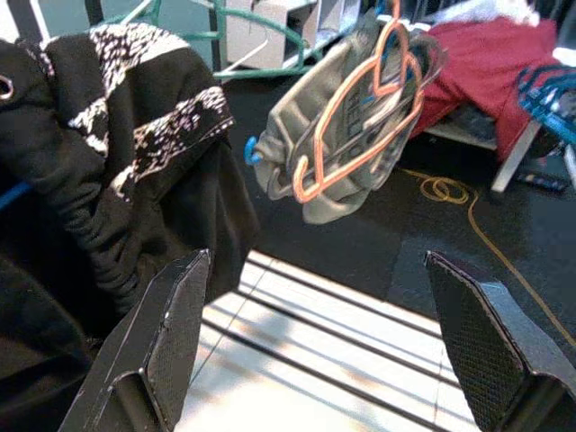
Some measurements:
Please compute the straight-line distance between point [405, 335] and point [291, 344].
a) 31.1cm
b) 12.7cm
c) 19.8cm
d) 8.1cm
a
how far between point [80, 407] and point [335, 411]
a) 140.6cm
b) 89.7cm
b
How far from the camera would you say point [173, 292] is?
a) 2.4cm
b) 8.2cm
c) 1.3cm
d) 4.5cm
b
What's the camera depth reading for point [291, 344]?
a) 157.8cm
b) 94.1cm
b
depth of point [364, 49]
a) 105.4cm
b) 33.8cm
c) 59.7cm
b
How far away does point [375, 148] sit from the point where this was shot?
a) 39.7cm
b) 67.8cm
c) 13.6cm
d) 23.2cm
a
Depth estimate for point [405, 335], please.
a) 67.1cm
b) 98.3cm
b
